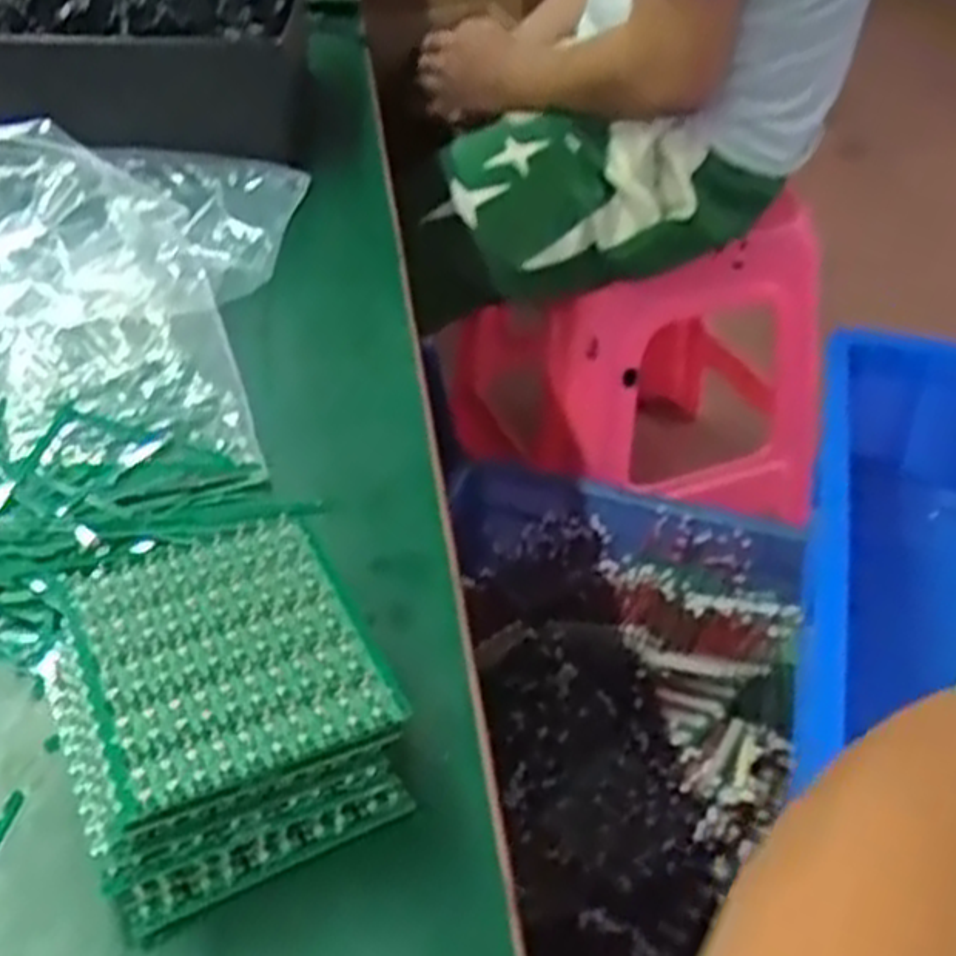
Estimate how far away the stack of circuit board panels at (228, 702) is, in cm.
36.9
